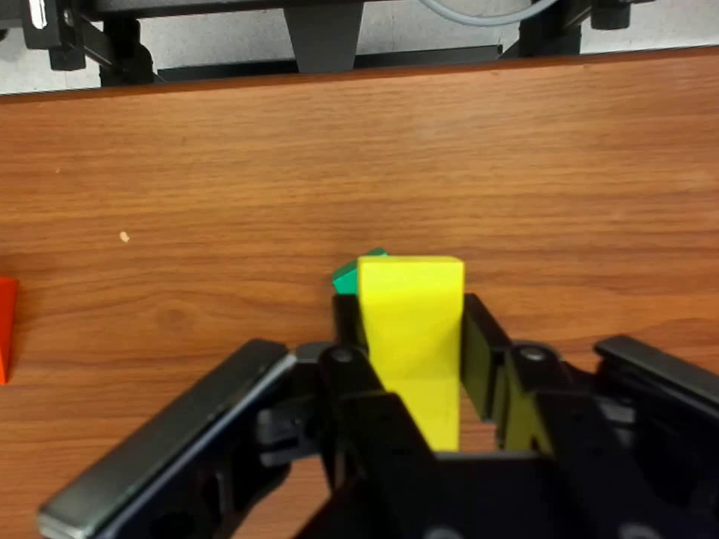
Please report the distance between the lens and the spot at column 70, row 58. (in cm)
25.7
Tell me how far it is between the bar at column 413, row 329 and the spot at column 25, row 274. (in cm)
22.5
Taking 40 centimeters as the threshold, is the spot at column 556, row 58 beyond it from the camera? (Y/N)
N.
